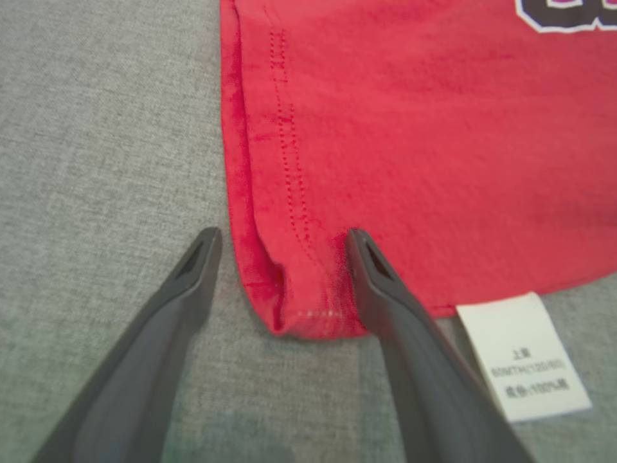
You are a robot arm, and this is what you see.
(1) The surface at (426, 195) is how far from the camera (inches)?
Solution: approximately 4.5 inches
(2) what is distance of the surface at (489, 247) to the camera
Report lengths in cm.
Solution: approximately 11.1 centimetres
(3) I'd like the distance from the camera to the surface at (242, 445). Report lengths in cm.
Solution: approximately 7.4 centimetres
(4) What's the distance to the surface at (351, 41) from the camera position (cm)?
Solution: approximately 13.6 centimetres
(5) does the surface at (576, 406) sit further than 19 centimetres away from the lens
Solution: no
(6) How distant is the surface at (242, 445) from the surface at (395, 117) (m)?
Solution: approximately 0.121 metres
